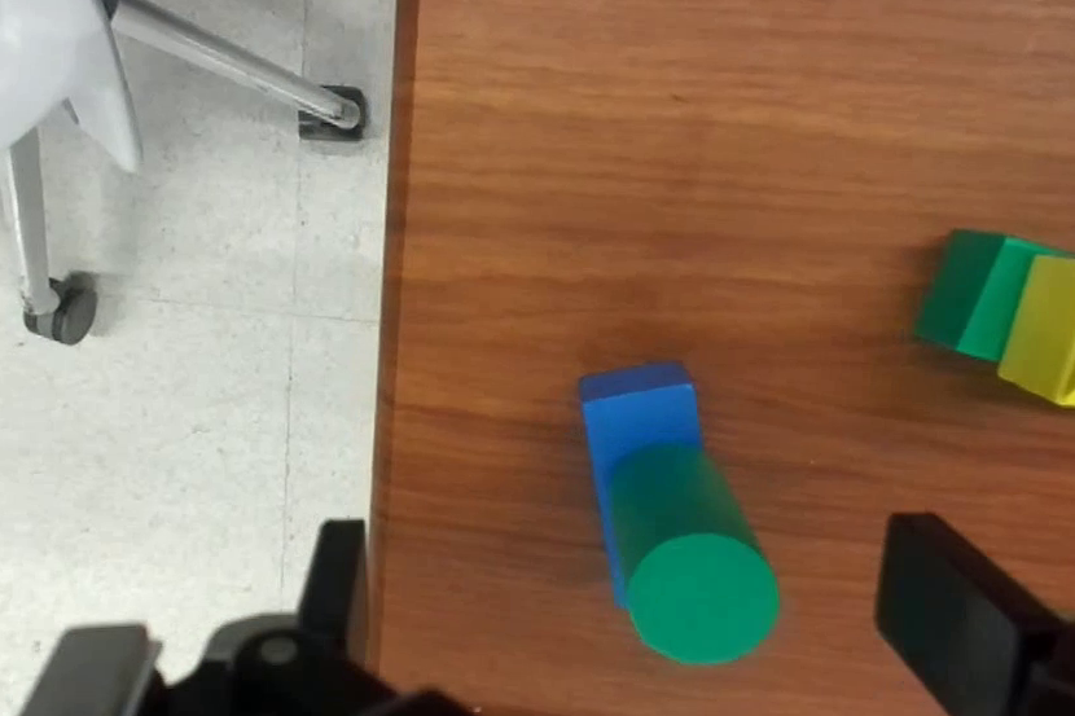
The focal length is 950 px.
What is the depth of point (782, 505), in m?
0.274
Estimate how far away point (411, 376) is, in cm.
27.4
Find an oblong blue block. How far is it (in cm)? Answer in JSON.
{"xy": [644, 417], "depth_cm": 23.8}
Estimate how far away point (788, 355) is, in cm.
26.1
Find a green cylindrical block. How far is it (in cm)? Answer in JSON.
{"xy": [696, 559], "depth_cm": 18.2}
